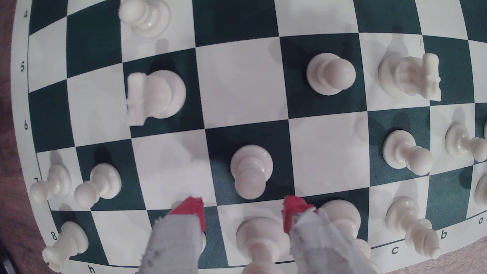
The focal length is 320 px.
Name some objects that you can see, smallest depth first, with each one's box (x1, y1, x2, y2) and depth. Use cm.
1. white chess pawn: [306, 53, 356, 95], 10.8 cm
2. white chess pawn: [378, 53, 441, 101], 11.7 cm
3. white chess pawn: [126, 70, 186, 126], 11.8 cm
4. white chess pawn: [230, 145, 273, 199], 12.8 cm
5. white chess pawn: [383, 130, 433, 176], 12.9 cm
6. white chess pawn: [445, 123, 487, 162], 12.9 cm
7. white chess pawn: [74, 163, 121, 209], 13.5 cm
8. white chess pawn: [236, 217, 289, 274], 13.5 cm
9. green and white chessboard: [11, 0, 487, 274], 13.5 cm
10. white chess pawn: [385, 197, 441, 259], 13.6 cm
11. white chess pawn: [30, 164, 72, 203], 13.7 cm
12. white chess pawn: [320, 199, 381, 273], 14.0 cm
13. white chess pawn: [42, 221, 89, 272], 14.0 cm

